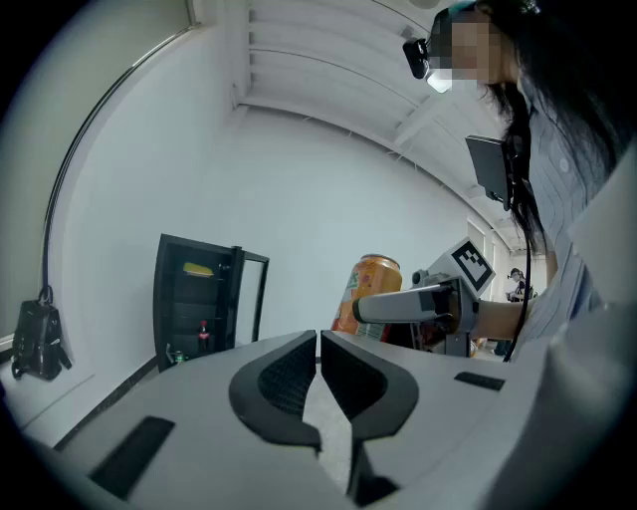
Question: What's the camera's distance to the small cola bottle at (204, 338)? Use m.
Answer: Around 0.65 metres

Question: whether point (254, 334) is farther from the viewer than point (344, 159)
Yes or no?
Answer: No

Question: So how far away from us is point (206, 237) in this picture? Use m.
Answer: Around 1.16 metres

